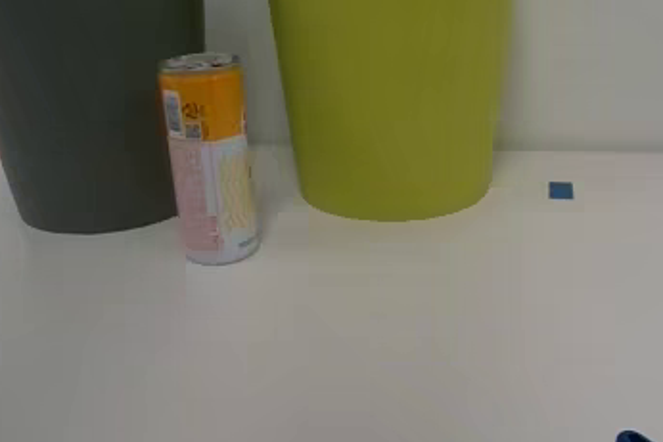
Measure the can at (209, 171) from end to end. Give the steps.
Physical span ~ 13.8 cm
Opposite edges: (198, 54), (219, 263)
Span in pixels = sqrt((219 - 198)**2 + (263 - 54)**2) = 210 px
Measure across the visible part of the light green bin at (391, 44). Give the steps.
Physical span ~ 16.3 cm
Opposite edges: (281, 60), (505, 50)
Span in pixels = sqrt((505 - 281)**2 + (60 - 50)**2) = 224 px
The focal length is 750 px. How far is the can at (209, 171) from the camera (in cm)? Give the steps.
Depth = focal length * physical span / span in pixels = 750 * 13.8 / 210 = 49.3 cm
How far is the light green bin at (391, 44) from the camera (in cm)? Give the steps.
Depth = focal length * physical span / span in pixels = 750 * 16.3 / 224 = 54.6 cm
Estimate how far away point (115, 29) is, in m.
0.503
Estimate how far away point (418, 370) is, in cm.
39.0
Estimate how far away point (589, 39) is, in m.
0.647
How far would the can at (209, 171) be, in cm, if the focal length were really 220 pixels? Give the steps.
Depth = focal length * physical span / span in pixels = 220 * 13.8 / 210 = 14.5 cm
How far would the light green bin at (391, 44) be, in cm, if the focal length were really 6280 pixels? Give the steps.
Depth = focal length * physical span / span in pixels = 6280 * 16.3 / 224 = 457.0 cm
